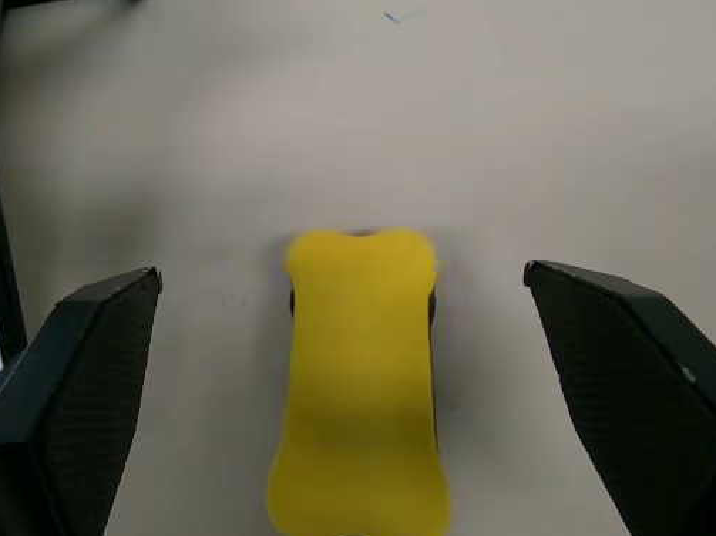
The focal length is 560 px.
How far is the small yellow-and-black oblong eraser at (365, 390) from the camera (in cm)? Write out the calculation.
Actual span ≈ 3.1 cm
Edge pixels: (288, 390), (433, 390)
Span in the image = 433 − 288 = 145 px
Distance from the camera = focal length × actual span ÷ span in the image = 560 × 3.1 ÷ 145 = 12.0 cm
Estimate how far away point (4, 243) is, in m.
0.119
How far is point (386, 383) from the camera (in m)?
0.118
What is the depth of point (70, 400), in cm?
6.6
